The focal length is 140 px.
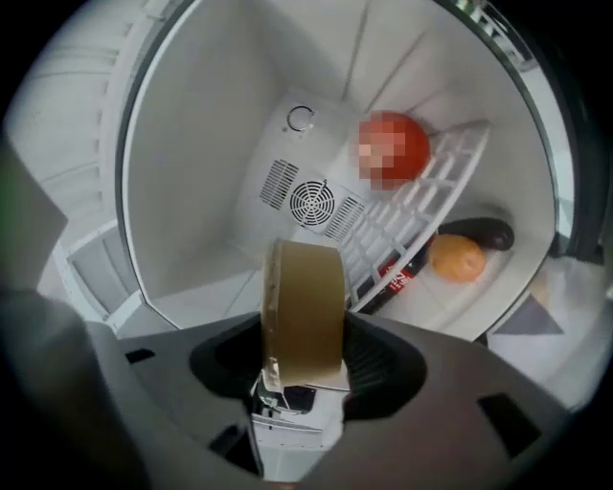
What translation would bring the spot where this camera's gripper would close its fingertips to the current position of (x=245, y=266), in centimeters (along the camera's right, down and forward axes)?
(-12.1, -0.1, 18.4)

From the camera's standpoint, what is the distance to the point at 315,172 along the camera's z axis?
237 mm

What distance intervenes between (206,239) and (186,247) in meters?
0.05

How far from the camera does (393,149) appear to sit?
11.0 cm

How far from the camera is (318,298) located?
2.89 inches

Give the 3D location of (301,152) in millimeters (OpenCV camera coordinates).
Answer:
(-9, -155, 226)

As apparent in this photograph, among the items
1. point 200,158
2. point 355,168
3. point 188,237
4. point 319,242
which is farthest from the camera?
point 319,242

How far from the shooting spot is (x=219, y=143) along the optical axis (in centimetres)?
14.8

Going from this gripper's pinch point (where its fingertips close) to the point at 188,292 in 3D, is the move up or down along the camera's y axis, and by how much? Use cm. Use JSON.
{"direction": "down", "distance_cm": 2.6}

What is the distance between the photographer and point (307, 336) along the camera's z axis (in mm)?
67

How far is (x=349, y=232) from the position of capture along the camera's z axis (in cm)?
26.9

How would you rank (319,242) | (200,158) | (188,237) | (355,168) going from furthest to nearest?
(319,242), (355,168), (188,237), (200,158)

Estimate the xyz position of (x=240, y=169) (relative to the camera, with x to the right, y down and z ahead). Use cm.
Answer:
(-11.5, -12.8, 22.8)

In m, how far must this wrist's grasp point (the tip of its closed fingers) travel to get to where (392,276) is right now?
0.09

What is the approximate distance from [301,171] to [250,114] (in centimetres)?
12.3

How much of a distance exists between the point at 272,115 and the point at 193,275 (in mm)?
309

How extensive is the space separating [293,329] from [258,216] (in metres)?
0.26

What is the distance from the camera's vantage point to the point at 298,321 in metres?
0.07

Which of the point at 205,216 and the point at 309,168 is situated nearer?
the point at 205,216

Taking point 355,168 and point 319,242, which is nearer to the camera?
point 355,168

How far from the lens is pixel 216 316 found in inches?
7.24

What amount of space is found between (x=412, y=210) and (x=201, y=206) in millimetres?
267

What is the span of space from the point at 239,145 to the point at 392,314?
42.0 cm

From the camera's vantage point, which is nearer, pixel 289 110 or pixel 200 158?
pixel 200 158

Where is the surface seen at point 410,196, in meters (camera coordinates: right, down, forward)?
(0.113, -0.050, 0.134)

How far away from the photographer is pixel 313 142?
21.6 cm

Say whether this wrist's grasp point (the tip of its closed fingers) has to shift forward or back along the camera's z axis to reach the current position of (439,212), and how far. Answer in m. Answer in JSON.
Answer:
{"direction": "back", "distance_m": 0.021}
